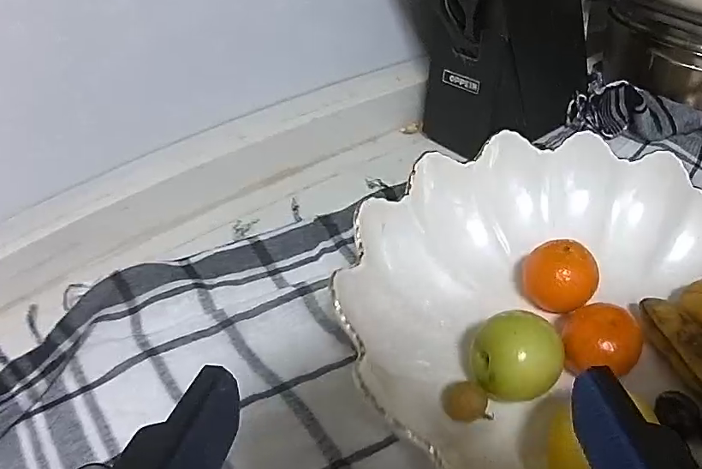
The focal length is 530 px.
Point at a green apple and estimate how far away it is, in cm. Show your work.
Pixel: (514, 356)
Opposite edges: (468, 356), (563, 356)
Apparent span = 563 - 468 = 95 px
Actual span ≈ 4.8 cm
Depth = focal length · actual span / apparent span = 530 · 4.8 / 95 = 26.8 cm
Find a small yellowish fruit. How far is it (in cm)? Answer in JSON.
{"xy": [467, 399], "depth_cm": 25.4}
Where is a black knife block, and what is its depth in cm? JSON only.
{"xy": [501, 29], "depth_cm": 39.5}
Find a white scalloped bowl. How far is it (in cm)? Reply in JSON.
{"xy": [583, 183], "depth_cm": 36.3}
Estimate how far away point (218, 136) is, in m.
0.41
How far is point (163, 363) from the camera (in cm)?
29.9
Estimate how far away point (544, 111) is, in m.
0.48
